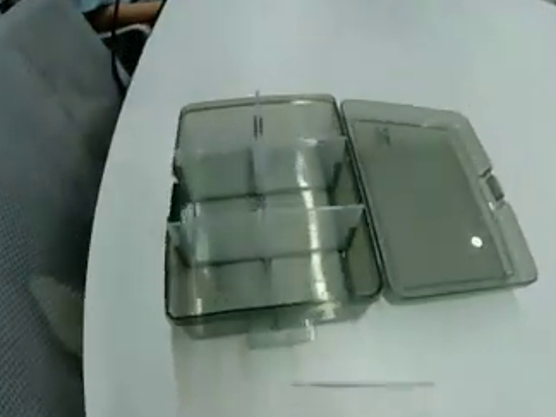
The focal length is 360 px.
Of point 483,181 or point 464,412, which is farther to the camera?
point 483,181

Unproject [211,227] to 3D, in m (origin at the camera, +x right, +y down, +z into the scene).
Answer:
(-0.038, 0.010, 0.204)

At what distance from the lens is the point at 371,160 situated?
25.3 centimetres

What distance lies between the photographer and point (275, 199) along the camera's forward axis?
267 millimetres

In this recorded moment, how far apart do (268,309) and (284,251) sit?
0.233ft

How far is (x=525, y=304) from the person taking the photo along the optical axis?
8.48 inches

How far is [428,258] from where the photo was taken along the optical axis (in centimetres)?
20.9

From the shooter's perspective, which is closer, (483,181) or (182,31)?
(483,181)

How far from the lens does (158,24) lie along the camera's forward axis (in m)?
0.446

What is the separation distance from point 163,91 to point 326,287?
0.260 metres

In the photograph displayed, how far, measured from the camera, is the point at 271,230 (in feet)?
0.719

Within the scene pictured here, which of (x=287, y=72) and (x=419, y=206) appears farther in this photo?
(x=287, y=72)

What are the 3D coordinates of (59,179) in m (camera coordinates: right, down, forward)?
(-0.195, -0.035, 0.280)

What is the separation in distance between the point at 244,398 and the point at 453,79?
0.389 meters

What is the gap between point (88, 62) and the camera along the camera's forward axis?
31.8cm

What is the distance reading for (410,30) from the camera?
438mm

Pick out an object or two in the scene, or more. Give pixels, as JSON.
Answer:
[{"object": "faint clear strip", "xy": [359, 381]}]

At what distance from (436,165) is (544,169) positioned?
15.2 centimetres
